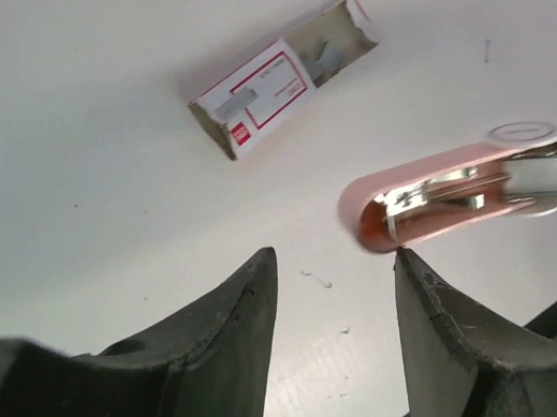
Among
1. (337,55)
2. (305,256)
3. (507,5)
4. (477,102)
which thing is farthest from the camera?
(507,5)

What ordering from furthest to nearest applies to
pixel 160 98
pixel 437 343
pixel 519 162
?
pixel 160 98 > pixel 519 162 > pixel 437 343

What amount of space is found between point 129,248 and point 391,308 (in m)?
0.163

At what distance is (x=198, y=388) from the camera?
65 mm

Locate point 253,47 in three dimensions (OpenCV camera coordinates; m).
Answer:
(-0.014, -0.096, 0.279)

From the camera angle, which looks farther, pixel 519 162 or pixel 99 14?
pixel 99 14

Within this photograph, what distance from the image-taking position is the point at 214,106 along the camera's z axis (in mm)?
247

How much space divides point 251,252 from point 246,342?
6.63 inches

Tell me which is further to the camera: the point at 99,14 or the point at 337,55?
the point at 337,55

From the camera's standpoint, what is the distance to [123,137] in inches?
9.66

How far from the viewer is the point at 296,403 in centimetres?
26.4

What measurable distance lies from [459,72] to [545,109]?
0.340 feet

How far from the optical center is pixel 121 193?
242mm

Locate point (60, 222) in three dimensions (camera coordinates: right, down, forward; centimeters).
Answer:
(-10.0, 0.6, 23.0)

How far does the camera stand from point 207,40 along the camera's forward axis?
26.8cm

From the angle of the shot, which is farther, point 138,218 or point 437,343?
point 138,218

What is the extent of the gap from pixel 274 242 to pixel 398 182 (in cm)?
14.4

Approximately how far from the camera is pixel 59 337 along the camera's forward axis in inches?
8.84

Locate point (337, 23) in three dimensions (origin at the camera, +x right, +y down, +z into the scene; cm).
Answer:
(3.9, -12.2, 30.0)

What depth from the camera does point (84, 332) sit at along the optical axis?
228mm

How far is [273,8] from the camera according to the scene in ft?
0.941

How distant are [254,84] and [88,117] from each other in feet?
0.278

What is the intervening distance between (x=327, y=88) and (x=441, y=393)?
24.4 centimetres
